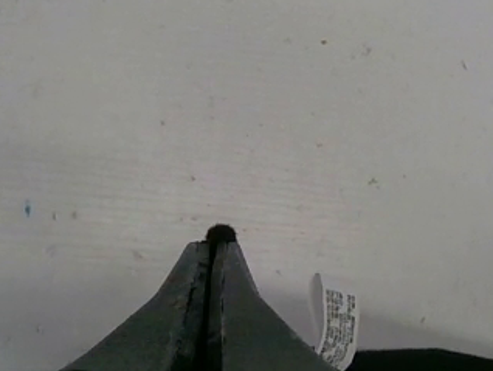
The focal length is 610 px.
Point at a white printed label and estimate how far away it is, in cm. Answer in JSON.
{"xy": [330, 300], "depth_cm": 19.0}
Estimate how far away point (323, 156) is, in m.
0.289
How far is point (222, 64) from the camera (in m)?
0.281
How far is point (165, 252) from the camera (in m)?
0.256
